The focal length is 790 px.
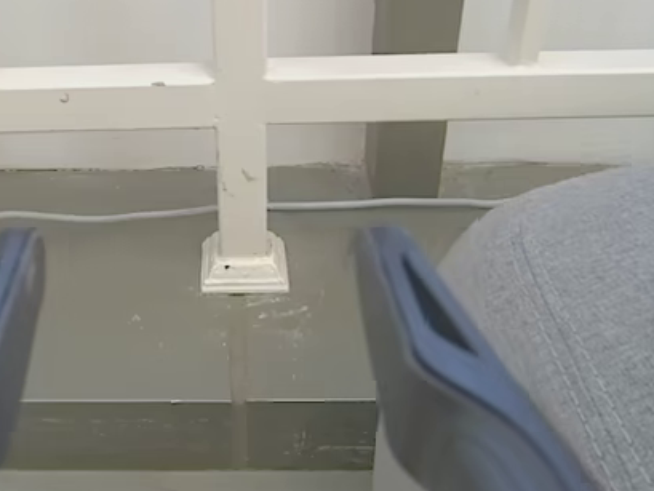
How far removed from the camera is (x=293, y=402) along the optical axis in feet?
1.833

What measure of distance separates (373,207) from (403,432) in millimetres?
685

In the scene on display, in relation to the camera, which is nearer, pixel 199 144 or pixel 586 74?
pixel 586 74

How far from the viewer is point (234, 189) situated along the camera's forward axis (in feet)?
2.011

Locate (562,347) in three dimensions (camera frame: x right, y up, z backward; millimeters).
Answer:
(70, -31, -261)

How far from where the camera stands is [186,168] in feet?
2.718

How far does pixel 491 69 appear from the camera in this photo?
58.4 centimetres

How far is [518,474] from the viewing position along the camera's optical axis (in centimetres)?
7.7

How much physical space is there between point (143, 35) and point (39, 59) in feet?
0.380

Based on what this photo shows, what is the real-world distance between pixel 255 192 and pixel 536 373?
38.4cm

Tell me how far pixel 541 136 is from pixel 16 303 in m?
0.811

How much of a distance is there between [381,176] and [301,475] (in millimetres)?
334

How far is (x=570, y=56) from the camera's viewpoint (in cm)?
60.0

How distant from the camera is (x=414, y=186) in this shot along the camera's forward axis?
0.824 meters

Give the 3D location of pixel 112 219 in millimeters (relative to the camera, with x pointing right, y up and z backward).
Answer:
(-203, 23, -727)

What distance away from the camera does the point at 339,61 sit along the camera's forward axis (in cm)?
59.1

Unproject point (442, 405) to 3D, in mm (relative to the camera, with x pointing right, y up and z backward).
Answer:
(11, -16, -86)

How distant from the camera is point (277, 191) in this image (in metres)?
0.812
